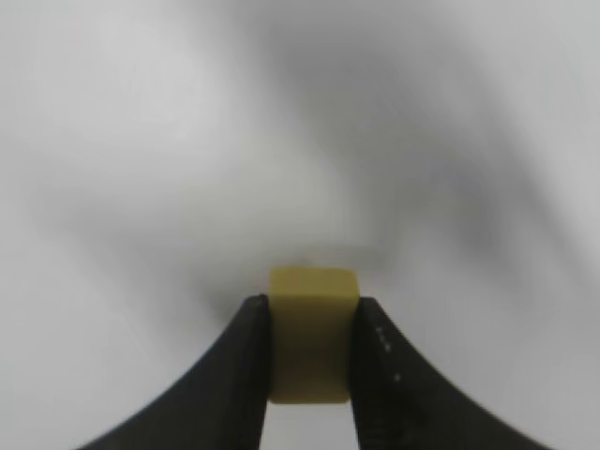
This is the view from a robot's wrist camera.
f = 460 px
Has pixel (570,380) got more than 30 cm of space between it and the camera?
No.
Has pixel (562,92) got more than 6.5 cm of space between it and the camera?
Yes.
Has pixel (416,169) got more than 30 cm of space between it and the camera?
No.
Has pixel (467,196) got more than 9 cm of space between it and the camera?
Yes.
Has pixel (140,94) got more than 20 cm of space between it and the camera?
No.
Has pixel (285,265) got more than 10 cm of space between it and the camera?
Yes.
camera to pixel (396,21) distance pls
Use centimeters.
Around 12.3 cm.
how far between pixel (416,169) and pixel (562,92)
Use centimeters.
Looks like 4.5 cm.
